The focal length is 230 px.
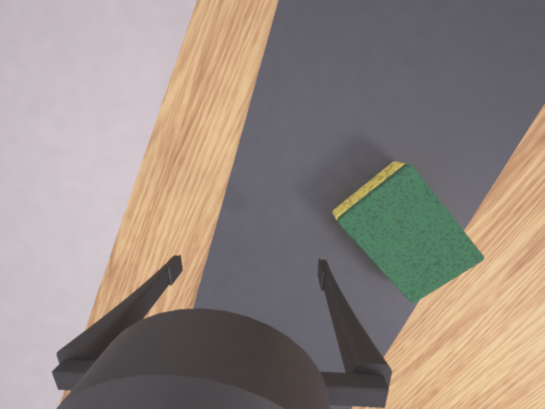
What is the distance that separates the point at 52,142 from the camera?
906 mm

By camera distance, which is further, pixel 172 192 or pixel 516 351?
pixel 516 351

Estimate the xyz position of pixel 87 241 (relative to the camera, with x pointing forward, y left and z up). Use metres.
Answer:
(1.024, 0.838, -0.166)

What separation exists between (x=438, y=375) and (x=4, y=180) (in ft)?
5.03

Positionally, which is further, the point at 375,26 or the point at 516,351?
the point at 516,351

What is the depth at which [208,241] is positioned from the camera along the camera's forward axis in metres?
0.22

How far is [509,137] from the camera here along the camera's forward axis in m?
0.17

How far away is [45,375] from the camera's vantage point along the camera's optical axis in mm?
1286

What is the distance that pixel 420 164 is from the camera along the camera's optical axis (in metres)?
0.18

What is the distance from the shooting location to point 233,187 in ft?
0.65

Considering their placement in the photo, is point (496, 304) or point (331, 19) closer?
point (331, 19)

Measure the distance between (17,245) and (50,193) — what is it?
34.2cm

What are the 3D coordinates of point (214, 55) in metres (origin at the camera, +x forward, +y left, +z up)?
(0.173, 0.044, 0.114)

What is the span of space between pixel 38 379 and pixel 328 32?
2.11 m

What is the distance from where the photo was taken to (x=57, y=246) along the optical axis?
41.01 inches

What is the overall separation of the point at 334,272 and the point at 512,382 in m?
0.23

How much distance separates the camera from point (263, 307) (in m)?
0.23
